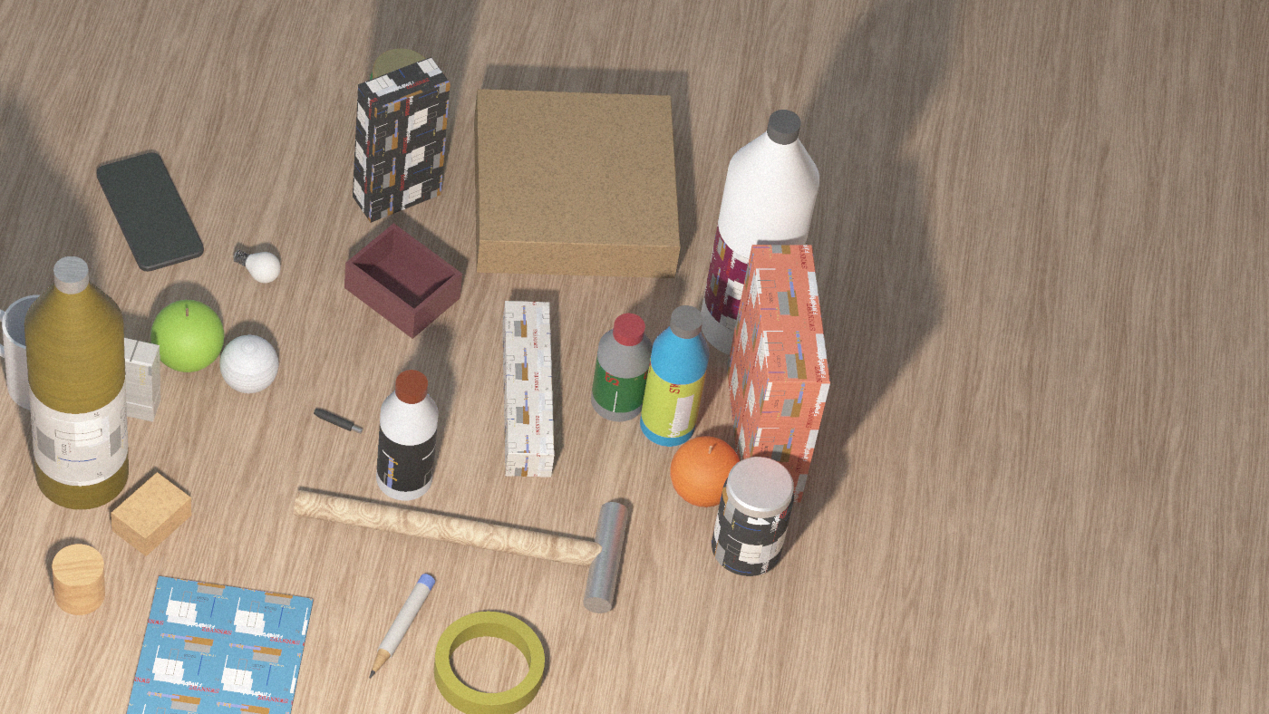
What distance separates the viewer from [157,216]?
3.378 m

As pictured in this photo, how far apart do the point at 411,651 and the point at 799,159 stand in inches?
23.10

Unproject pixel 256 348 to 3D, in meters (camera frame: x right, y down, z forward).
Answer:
(-0.364, -0.008, 3.232)

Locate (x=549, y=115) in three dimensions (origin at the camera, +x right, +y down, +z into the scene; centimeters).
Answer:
(-8.7, -24.8, 345.2)

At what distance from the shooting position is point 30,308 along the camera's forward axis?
300.6 cm

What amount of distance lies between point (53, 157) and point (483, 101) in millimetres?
441

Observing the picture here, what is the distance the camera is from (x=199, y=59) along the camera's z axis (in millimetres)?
3519

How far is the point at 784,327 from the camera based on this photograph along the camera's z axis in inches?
123.25

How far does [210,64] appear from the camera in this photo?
11.536 feet

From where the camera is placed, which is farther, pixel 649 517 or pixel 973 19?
pixel 973 19

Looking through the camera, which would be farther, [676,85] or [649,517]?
[676,85]

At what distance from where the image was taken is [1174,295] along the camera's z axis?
11.347ft

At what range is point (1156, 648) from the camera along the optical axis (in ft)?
10.484

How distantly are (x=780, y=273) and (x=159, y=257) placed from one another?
0.638m

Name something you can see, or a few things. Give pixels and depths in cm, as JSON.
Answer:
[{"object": "ball", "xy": [248, 363], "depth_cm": 322.6}]

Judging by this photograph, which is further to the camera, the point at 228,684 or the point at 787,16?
the point at 787,16

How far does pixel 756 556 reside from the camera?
3165mm

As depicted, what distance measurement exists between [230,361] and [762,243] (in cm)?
52.4
